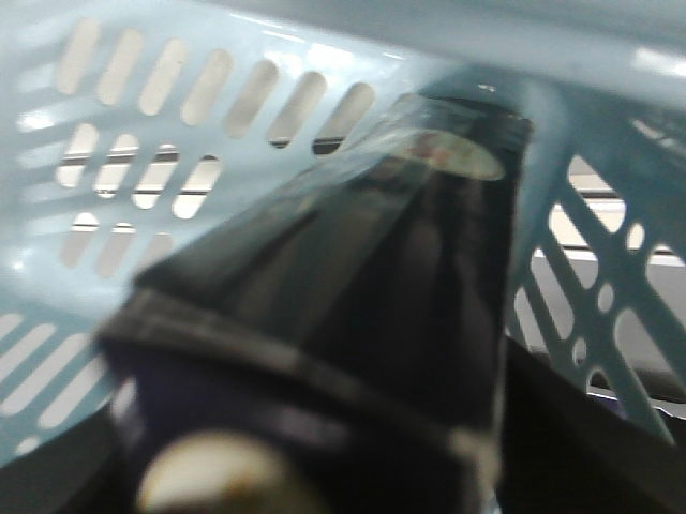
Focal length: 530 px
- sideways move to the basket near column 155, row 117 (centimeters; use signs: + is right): -8
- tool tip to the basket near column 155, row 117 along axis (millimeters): 120
